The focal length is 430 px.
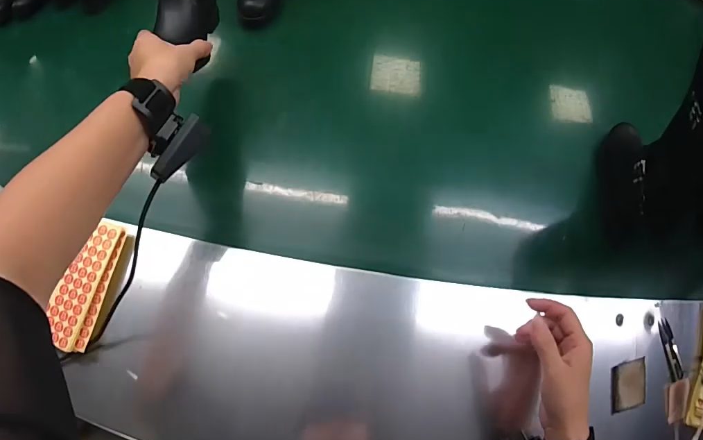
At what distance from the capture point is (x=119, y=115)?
301mm

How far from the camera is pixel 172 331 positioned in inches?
20.72

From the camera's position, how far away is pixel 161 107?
0.339 m

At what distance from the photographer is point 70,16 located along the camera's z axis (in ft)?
2.117

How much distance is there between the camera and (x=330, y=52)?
1689 mm

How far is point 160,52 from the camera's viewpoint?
354 millimetres
